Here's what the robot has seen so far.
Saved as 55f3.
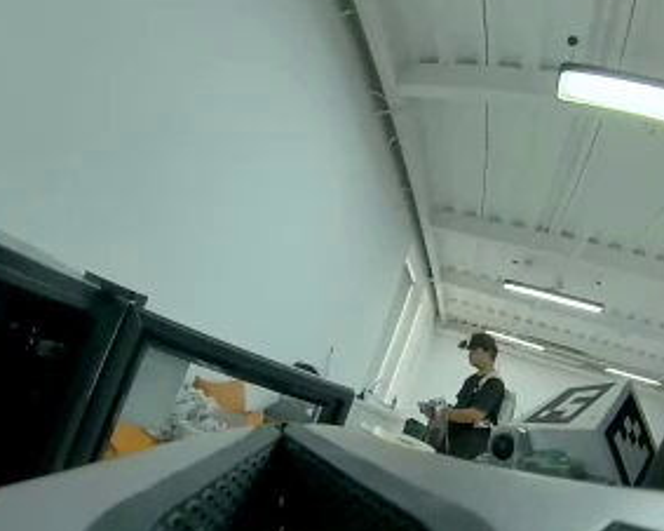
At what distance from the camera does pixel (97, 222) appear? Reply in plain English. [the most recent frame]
Approximately 0.82 m.
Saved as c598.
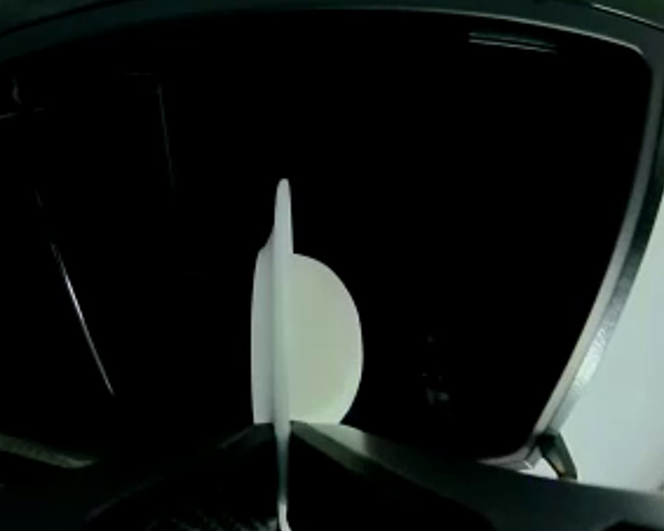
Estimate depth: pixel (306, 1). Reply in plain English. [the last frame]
0.13 m.
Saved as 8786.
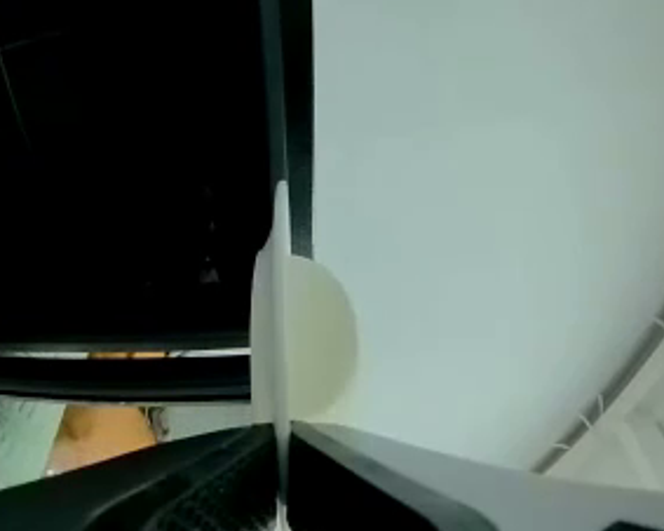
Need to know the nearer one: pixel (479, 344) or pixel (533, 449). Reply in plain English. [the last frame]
Should be pixel (479, 344).
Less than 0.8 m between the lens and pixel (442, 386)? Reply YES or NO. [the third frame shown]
NO
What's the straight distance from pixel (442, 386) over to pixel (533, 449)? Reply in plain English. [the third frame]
About 1.16 m, straight-line.
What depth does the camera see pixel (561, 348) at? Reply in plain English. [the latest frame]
1.34 m or so.
